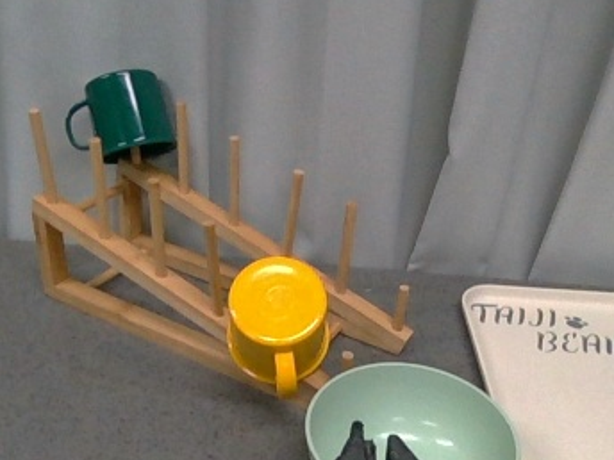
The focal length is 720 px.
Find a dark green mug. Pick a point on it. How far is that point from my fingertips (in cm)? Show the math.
Where the fingertips would meet: pixel (371, 457), depth ≈ 10.2 cm
Dark green mug: pixel (124, 98), depth ≈ 63.2 cm
Forward = object depth - fingertip depth = 63.2 - 10.2 = 53.0 cm
Right of the fingertips ≈ -16.6 cm
Down from the fingertips ≈ -22.2 cm
Total distance = √(forward² + right² + down²) = √(53.0² + (-16.6)² + (-22.2)²) = 59.8 cm
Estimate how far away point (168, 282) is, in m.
0.570
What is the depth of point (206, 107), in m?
0.658
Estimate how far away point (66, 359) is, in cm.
58.9
